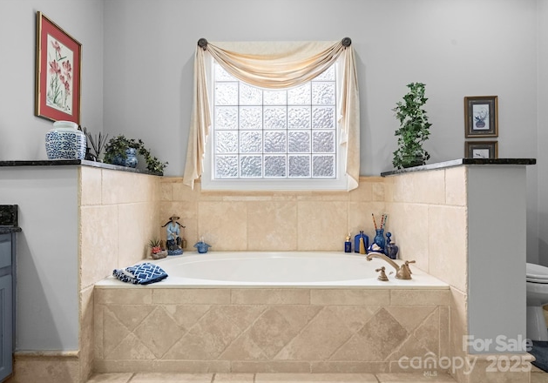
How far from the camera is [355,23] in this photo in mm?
3020

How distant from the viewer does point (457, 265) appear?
1849 millimetres

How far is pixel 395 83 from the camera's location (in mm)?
3013

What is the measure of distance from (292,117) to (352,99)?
0.52m

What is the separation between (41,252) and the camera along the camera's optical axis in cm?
179

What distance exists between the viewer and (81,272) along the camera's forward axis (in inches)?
71.1

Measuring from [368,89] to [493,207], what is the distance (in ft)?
5.20

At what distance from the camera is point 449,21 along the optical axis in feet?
9.94

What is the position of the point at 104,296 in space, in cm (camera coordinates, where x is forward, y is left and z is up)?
(193, 90, -56)

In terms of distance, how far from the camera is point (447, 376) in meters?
1.90

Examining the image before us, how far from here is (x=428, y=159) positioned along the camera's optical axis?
2.95 metres

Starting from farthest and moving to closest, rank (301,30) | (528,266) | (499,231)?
(301,30), (528,266), (499,231)

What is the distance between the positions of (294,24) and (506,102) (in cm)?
188

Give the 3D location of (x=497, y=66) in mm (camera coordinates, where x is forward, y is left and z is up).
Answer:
(3030, -1858, 1041)

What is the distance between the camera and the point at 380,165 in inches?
119

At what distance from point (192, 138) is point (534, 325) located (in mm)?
2735

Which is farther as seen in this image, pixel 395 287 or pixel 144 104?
pixel 144 104

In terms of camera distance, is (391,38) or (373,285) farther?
(391,38)

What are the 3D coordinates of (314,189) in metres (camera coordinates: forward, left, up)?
(3.01, -0.34, 0.02)

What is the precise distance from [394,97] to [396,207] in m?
0.94

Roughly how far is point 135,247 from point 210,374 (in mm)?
1045

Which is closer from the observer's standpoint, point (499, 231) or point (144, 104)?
point (499, 231)

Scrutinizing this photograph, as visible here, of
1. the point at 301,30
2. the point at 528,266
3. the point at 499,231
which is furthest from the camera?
the point at 301,30
